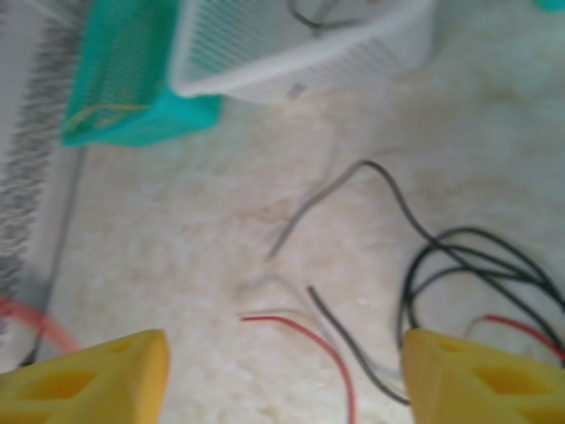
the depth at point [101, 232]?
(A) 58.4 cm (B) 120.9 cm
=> A
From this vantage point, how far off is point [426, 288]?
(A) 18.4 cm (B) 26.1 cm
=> B
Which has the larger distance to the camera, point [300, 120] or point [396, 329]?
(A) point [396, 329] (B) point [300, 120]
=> B
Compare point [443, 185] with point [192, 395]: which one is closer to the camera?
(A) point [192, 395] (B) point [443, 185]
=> B
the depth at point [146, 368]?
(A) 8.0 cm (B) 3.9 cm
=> A
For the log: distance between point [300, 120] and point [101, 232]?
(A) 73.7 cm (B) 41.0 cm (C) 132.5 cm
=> B
